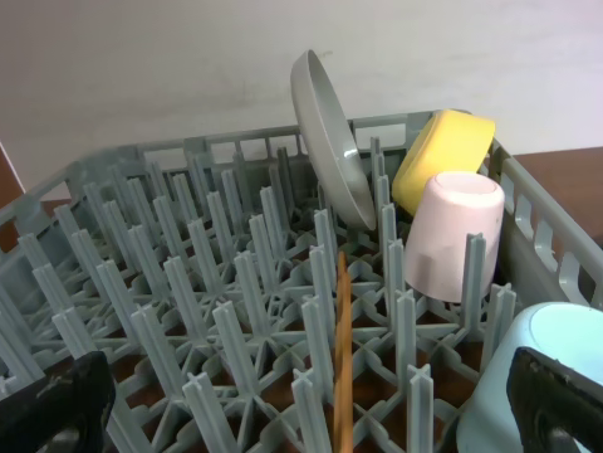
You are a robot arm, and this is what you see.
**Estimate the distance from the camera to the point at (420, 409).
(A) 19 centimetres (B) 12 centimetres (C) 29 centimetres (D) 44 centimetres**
A

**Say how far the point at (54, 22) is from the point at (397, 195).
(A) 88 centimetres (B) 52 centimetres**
B

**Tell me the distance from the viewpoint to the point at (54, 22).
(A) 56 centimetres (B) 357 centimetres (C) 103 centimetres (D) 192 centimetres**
A

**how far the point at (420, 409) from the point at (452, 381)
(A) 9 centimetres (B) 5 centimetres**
A

